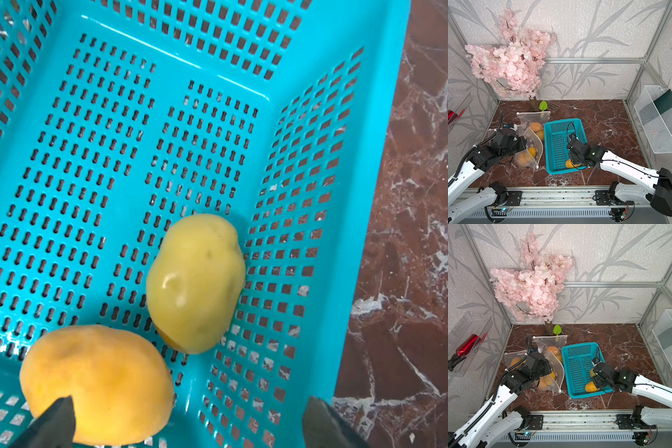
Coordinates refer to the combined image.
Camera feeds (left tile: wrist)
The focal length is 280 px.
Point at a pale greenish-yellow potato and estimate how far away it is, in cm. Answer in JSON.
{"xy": [194, 283], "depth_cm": 17.8}
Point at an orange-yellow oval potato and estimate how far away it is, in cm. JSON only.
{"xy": [99, 383], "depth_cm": 14.8}
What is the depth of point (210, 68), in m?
0.251
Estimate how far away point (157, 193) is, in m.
0.236
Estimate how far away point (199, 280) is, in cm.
17.9
